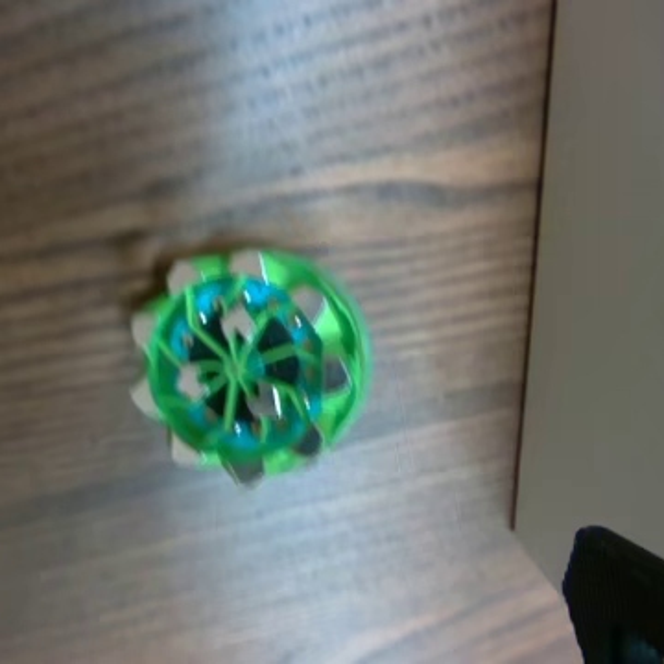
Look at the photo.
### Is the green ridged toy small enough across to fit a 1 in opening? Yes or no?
No.

